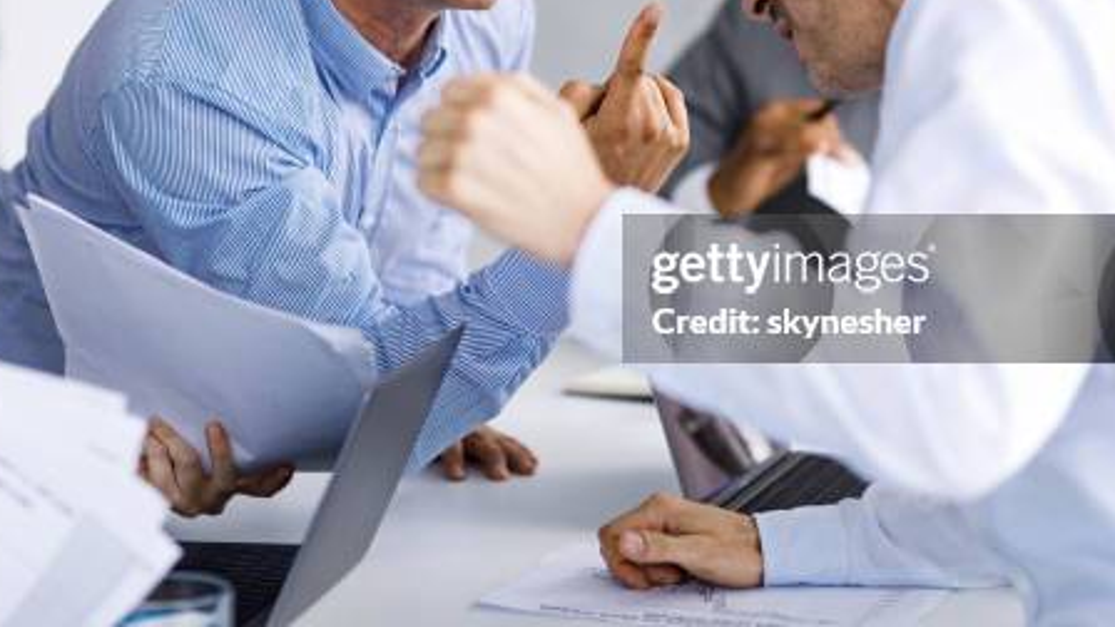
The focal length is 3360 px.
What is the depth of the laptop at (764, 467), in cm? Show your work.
Endpoints: (655, 404), (867, 486)
Real size ≈ 14.9 cm
Apparent size = √((867 − 655)² + (486 − 404)²) = 227 px
Depth = focal length × real size ÷ apparent size = 3360 × 14.9 ÷ 227 = 220.5 cm
